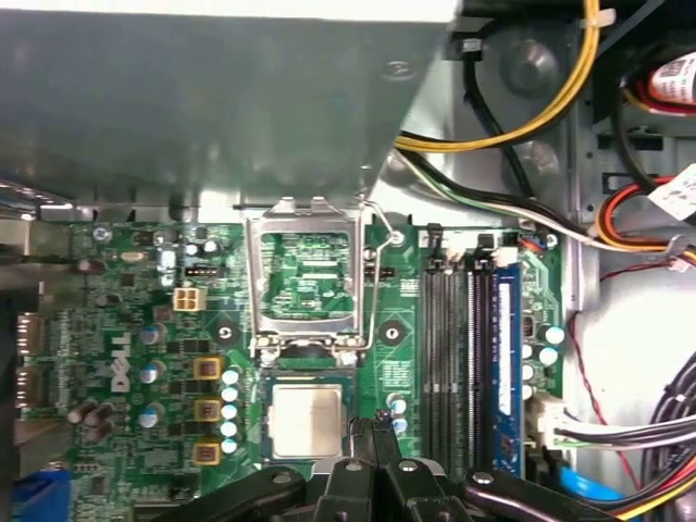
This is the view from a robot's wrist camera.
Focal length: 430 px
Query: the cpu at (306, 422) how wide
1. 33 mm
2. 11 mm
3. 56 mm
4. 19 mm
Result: 1.
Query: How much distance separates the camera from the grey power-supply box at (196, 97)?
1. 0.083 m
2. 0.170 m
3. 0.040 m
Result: 1.
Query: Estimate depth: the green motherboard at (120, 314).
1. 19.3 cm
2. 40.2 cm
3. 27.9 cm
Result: 1.
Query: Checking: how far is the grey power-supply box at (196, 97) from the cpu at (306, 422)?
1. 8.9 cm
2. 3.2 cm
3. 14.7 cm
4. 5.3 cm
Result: 3.
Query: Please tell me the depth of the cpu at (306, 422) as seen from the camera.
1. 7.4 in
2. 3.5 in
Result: 1.
